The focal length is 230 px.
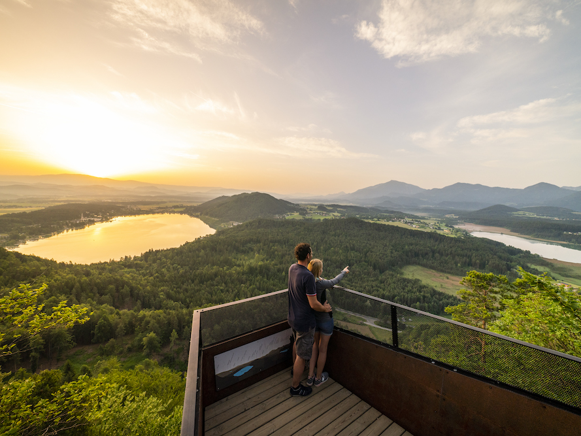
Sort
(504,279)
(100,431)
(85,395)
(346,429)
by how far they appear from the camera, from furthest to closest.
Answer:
(504,279)
(100,431)
(85,395)
(346,429)

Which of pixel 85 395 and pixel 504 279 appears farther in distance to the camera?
pixel 504 279

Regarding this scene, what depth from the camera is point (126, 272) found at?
210 ft

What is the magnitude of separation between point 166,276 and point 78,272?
19.1 metres

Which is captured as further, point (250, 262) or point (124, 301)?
point (250, 262)

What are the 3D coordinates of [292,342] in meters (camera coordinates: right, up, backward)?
(0.04, -2.14, -3.86)

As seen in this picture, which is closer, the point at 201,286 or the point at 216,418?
the point at 216,418

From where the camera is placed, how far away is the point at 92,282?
50.3 meters

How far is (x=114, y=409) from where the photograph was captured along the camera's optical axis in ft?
33.4

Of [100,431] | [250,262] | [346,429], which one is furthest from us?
[250,262]

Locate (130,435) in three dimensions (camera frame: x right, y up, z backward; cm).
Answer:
(-690, -947, -1005)

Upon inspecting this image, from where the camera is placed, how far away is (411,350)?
2.86 metres

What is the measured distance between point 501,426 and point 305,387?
2188 mm

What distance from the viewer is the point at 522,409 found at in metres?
2.04

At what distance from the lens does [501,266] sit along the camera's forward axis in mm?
68141

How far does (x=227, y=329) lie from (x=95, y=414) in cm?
879

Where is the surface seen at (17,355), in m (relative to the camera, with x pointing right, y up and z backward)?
(-38.43, -19.78, -33.38)

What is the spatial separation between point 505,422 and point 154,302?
194 ft

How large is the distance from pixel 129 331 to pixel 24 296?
149 ft

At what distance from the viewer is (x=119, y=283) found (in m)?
53.1

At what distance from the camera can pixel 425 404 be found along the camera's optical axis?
2.62 meters

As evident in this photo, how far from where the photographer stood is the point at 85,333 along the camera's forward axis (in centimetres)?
4204

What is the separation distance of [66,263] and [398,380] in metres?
95.2
